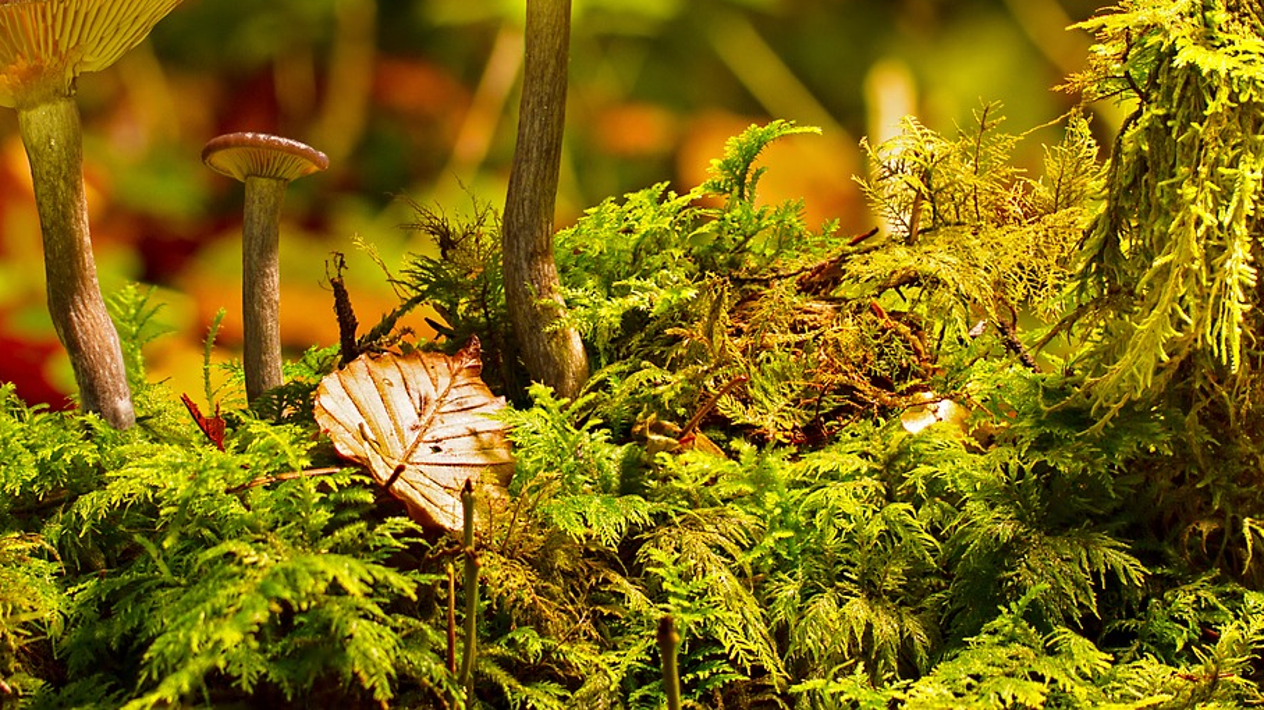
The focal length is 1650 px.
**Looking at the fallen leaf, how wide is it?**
2.2cm

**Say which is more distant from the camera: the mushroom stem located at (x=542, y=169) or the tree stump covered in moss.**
The mushroom stem

